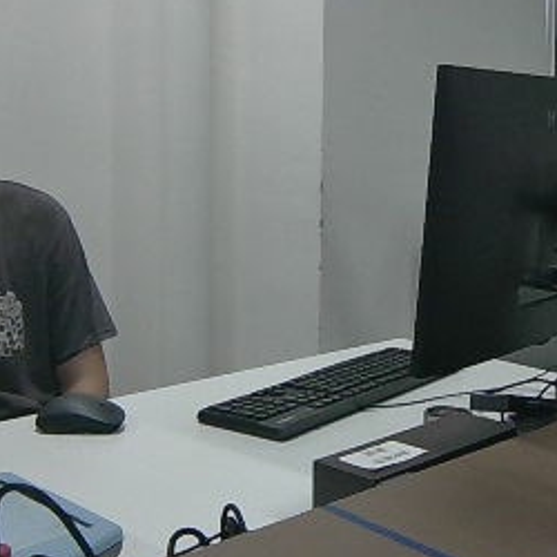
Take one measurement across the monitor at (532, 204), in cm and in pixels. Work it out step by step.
Physical size ≈ 31.4 cm
Endpoints: (519, 348), (544, 76)
Size in pixels = √((544 − 519)² + (348 − 76)²) = 273 px
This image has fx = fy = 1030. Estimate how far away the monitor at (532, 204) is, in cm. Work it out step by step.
Distance = focal length × physical size ÷ size in pixels = 1030 × 31.4 ÷ 273 = 118.5 cm
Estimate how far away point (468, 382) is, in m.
1.478
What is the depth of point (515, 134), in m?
1.133
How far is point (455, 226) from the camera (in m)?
1.051
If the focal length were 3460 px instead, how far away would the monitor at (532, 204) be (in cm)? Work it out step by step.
Distance = focal length × physical size ÷ size in pixels = 3460 × 31.4 ÷ 273 = 398.0 cm
